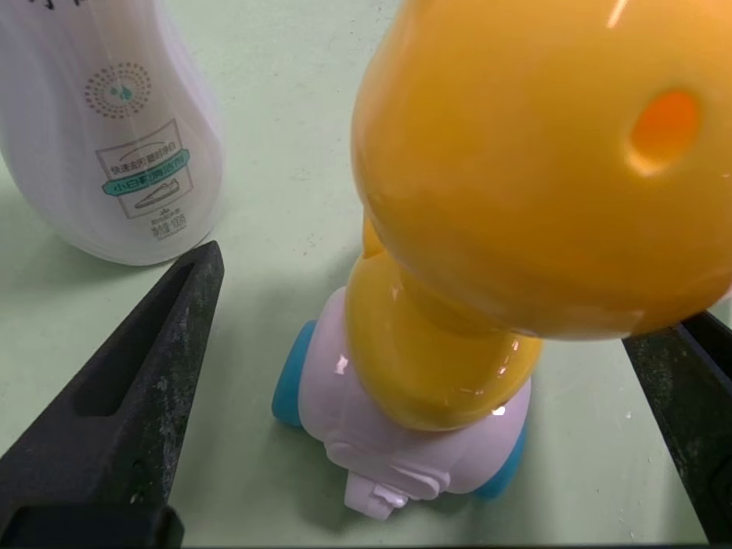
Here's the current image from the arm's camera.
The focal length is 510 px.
How far is the duck toy at (499, 251) from where the picture was taken?

About 5.0 cm

How far is the spot at (315, 155) from where the picture was taken?

About 16.9 cm

How far is the spot at (383, 307) from where the picture was taken?

About 9.2 cm

How far is the spot at (180, 402) from where the picture was taken?

About 9.3 cm

